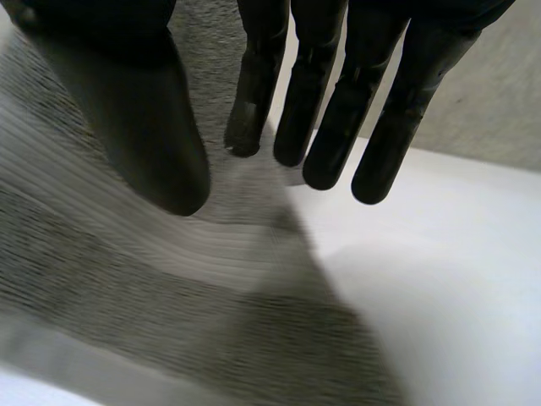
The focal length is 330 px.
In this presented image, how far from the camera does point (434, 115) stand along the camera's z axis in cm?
64.4

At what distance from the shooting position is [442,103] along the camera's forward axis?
629 millimetres

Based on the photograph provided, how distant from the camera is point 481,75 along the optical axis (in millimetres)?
570

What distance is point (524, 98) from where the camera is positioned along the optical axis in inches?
20.96

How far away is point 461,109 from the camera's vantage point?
60.6 cm

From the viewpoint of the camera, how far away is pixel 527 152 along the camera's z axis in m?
0.544

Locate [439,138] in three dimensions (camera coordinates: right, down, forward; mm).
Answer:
(335, -121, 646)

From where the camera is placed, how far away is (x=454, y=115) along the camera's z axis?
61.6 centimetres

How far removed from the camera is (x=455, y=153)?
63.0 centimetres

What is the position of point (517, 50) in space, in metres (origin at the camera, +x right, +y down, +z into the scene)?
(0.398, -0.239, 0.525)

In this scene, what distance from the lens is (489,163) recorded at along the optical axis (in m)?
0.584

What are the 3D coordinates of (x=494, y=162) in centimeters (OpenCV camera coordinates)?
(40.0, -6.6, 58.2)
